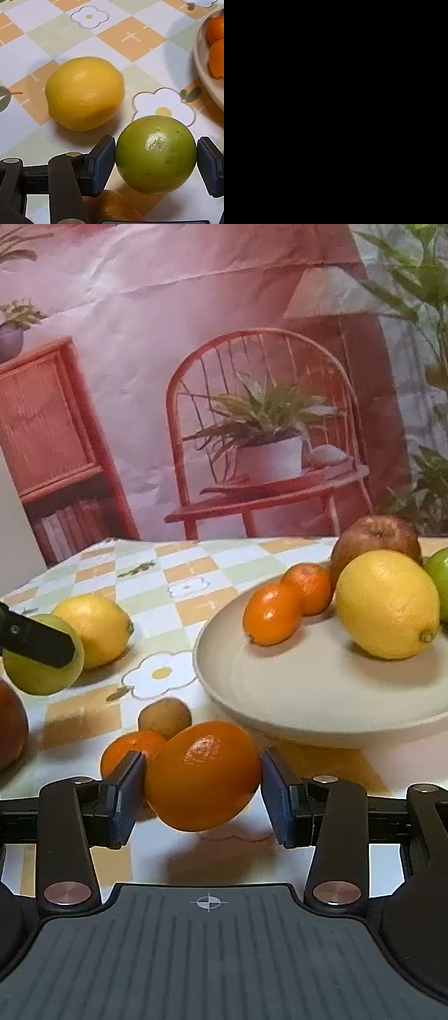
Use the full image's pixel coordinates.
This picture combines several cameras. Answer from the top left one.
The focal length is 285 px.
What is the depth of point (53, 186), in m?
0.08
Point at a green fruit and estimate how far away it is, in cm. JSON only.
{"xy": [155, 155], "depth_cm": 13.3}
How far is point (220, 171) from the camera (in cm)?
10.8
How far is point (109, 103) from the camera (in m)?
0.20
